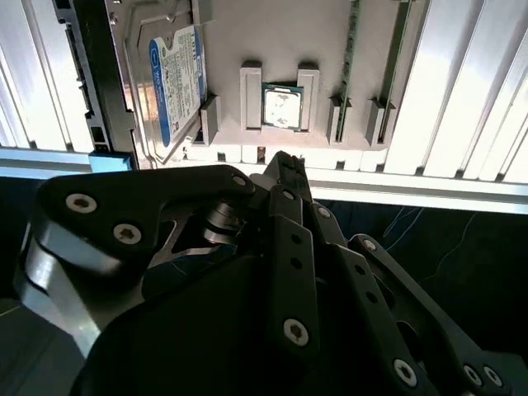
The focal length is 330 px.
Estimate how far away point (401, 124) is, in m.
0.301
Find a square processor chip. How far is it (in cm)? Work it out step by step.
Pixel: (283, 101)
Edge pixels: (280, 127), (283, 86)
Size in pixels = √((283 - 280)² + (127 - 86)²) = 41 px
Actual size ≈ 3.5 cm
Depth = focal length · actual size / size in pixels = 330 · 3.5 / 41 = 28.2 cm
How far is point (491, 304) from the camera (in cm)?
160.9
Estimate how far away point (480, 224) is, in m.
1.370
